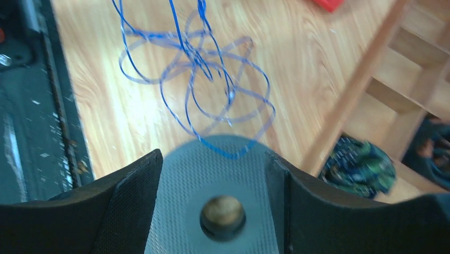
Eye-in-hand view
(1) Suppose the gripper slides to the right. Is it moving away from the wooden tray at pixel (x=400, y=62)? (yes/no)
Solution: no
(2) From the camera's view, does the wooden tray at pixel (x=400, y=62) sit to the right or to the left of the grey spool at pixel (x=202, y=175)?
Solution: right
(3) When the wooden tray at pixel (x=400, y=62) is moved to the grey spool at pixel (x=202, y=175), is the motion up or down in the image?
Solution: down
